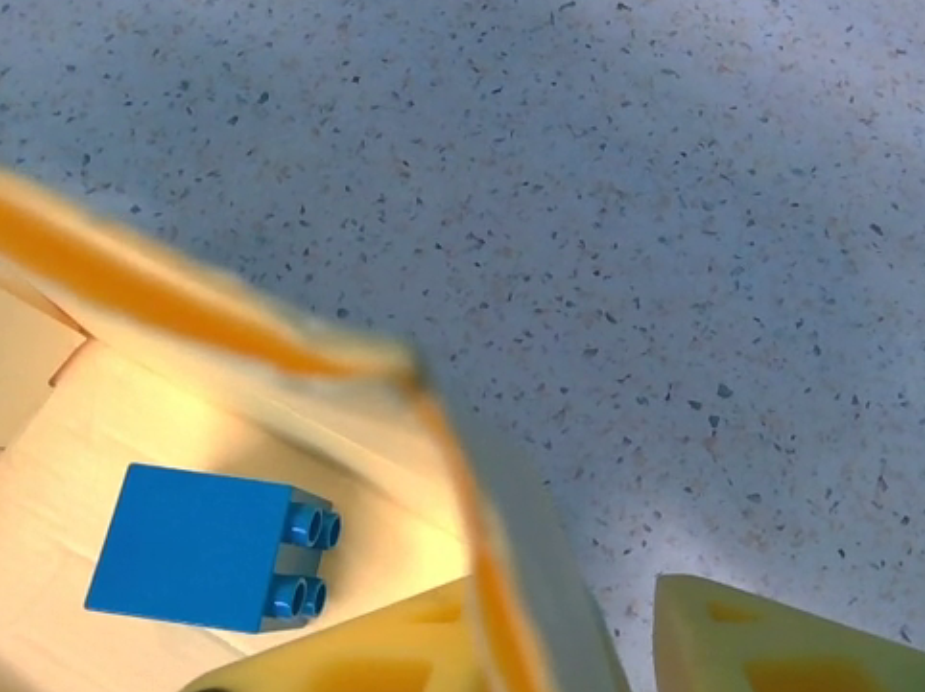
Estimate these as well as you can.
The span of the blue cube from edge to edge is 1.2 inches.
